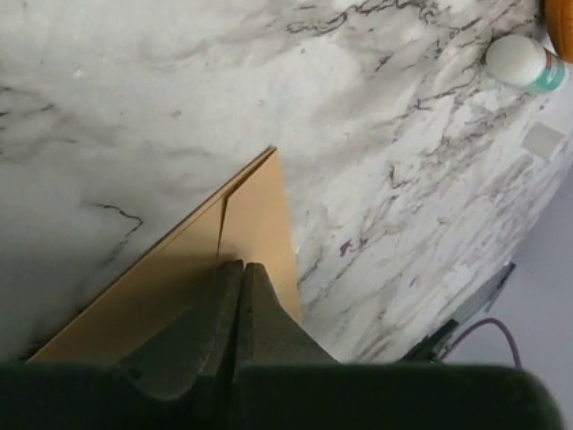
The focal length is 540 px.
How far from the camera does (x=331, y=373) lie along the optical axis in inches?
1.32

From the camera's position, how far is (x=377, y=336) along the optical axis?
0.369 m

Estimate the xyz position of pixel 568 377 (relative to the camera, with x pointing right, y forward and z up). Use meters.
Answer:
(0.408, 0.786, -0.236)

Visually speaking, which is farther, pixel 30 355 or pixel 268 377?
pixel 30 355

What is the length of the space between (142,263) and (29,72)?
0.054 m

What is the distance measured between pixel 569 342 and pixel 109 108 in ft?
2.744

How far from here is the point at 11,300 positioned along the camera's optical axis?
0.315 ft

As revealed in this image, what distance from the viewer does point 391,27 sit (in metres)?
0.144

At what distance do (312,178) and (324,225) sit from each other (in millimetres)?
31

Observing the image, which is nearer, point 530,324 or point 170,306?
point 170,306

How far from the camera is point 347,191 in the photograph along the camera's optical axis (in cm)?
18.5

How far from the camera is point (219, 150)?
0.386 feet

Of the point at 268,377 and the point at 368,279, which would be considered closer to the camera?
the point at 268,377

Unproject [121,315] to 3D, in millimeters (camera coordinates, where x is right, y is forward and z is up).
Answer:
(-38, 123, -23)

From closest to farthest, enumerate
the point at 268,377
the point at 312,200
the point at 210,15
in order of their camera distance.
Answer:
1. the point at 268,377
2. the point at 210,15
3. the point at 312,200

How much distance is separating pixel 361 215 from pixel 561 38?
120 millimetres

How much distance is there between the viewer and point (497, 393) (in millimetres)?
33

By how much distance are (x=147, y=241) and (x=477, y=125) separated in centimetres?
19.4

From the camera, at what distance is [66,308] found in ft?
0.356

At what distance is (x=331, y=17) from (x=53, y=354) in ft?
0.315

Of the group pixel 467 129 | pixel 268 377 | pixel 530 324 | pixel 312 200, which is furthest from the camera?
pixel 530 324

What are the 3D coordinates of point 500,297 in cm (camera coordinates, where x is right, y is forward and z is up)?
(32.3, 82.0, -12.5)

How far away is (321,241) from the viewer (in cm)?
19.4
